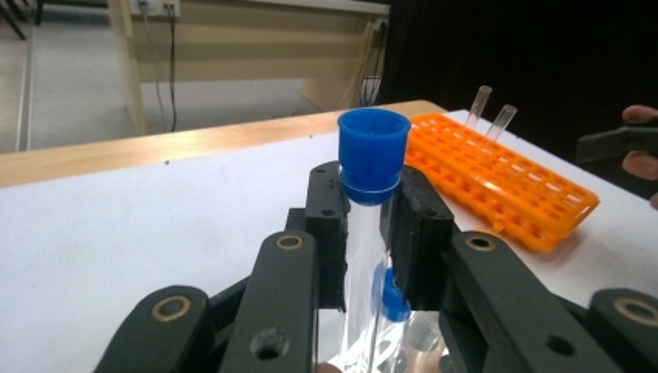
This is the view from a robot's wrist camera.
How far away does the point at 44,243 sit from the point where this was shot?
Maybe 266 mm.
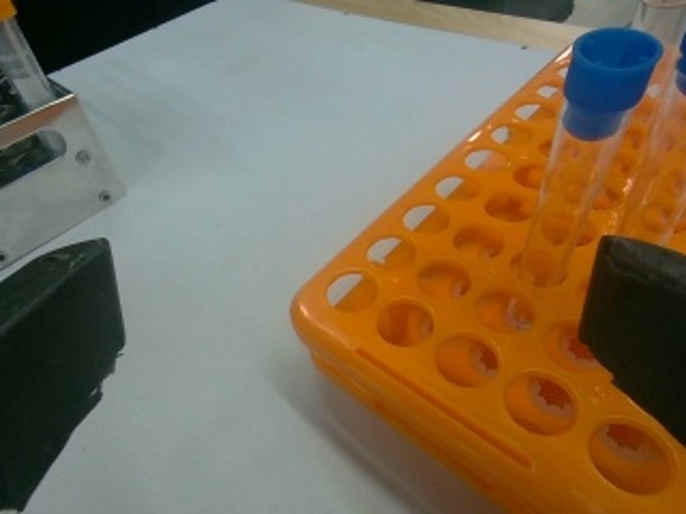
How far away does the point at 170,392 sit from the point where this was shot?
Maybe 199 mm.
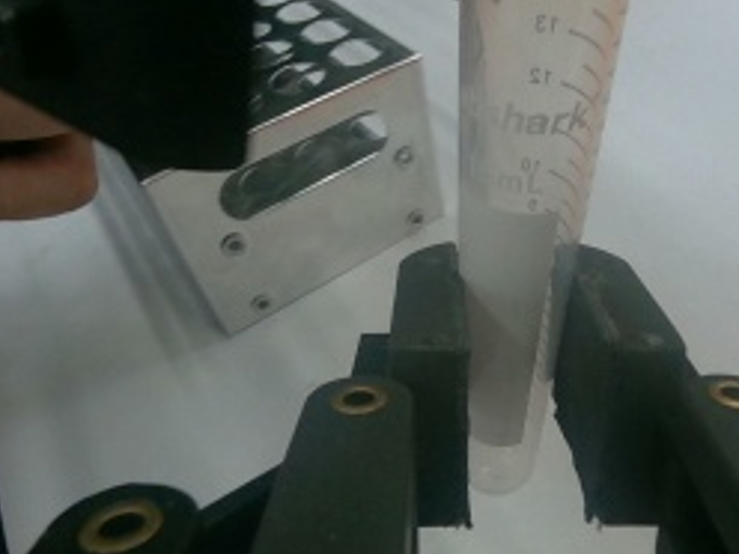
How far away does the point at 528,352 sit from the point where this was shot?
Maybe 87 mm.
